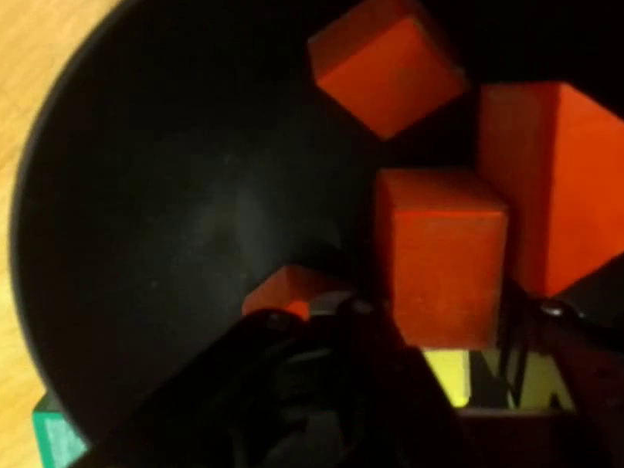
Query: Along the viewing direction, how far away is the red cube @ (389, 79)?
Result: 0.140 m
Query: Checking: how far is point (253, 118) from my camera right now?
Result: 0.169 m
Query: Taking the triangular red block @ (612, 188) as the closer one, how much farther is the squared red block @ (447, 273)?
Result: 0.022 m
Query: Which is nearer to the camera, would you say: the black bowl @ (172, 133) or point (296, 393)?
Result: Point (296, 393)
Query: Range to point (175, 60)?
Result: 0.129 m
